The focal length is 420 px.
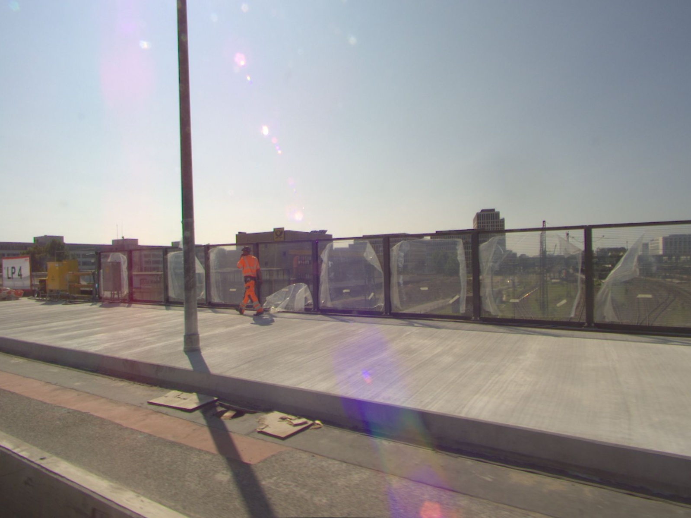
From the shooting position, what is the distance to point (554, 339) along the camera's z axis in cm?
712

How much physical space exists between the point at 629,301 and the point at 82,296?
17856mm

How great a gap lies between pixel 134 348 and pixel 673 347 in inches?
329

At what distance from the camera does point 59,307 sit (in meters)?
13.4

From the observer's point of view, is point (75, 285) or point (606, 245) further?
point (75, 285)

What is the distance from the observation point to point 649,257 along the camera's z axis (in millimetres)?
7538

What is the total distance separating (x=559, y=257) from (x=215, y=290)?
30.3 feet

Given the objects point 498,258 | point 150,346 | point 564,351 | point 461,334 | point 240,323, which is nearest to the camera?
point 564,351

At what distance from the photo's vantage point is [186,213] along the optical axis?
668 cm

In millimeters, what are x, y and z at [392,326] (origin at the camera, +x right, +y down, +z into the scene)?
(924, 1297, 8410)

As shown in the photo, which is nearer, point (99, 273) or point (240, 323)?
point (240, 323)

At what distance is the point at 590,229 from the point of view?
7.89 metres

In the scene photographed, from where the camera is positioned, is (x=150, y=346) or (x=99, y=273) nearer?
(x=150, y=346)

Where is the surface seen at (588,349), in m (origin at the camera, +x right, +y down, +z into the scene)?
(3.49, 1.25, 6.26)

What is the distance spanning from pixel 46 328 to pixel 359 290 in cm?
719

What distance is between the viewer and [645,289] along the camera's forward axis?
297 inches

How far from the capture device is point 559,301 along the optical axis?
8.18 m

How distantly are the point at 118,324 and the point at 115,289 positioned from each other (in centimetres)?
584

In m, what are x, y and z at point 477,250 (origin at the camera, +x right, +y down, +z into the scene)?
(2.69, -0.17, 8.85)

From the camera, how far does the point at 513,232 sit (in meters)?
8.58

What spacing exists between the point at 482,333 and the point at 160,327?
659 centimetres

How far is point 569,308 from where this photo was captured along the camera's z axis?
811 centimetres

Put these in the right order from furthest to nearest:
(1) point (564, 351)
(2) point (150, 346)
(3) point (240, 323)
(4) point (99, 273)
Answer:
(4) point (99, 273) → (3) point (240, 323) → (2) point (150, 346) → (1) point (564, 351)
